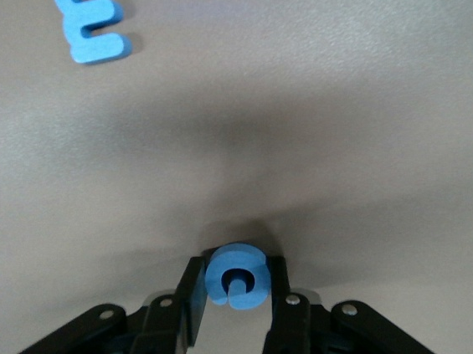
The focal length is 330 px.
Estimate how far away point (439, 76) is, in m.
0.131
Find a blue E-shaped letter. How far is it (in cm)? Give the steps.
Location: (87, 13)
Edge pixels: (62, 20), (119, 5)
Size in pixels = sqrt((119 - 62)**2 + (20 - 5)**2) = 59 px
True size ~ 2.5 cm
Distance from the camera = focal length * true size / size in pixels = 330 * 2.5 / 59 = 14.0 cm
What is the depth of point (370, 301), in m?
0.156
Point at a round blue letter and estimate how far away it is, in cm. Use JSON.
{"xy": [235, 275], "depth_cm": 15.5}
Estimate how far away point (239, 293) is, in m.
0.152
